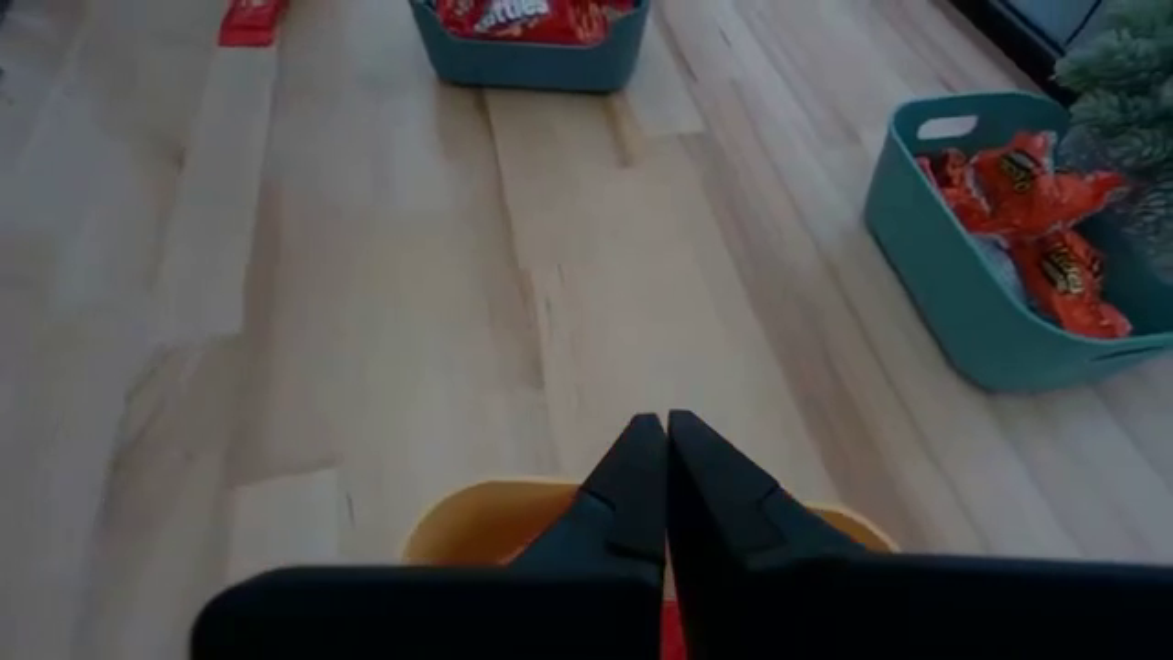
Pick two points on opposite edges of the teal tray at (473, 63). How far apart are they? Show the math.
True span: about 13.5 cm
Edges: (426, 46), (638, 46)
Span in the image = 638 - 426 = 212 px
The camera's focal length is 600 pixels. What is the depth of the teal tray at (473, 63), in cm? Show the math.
Depth = focal length * true span / span in the image = 600 * 13.5 / 212 = 38.2 cm
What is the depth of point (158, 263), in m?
0.309
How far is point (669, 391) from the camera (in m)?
0.275
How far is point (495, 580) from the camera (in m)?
0.035
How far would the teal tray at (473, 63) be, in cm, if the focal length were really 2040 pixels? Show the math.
Depth = focal length * true span / span in the image = 2040 * 13.5 / 212 = 129.9 cm
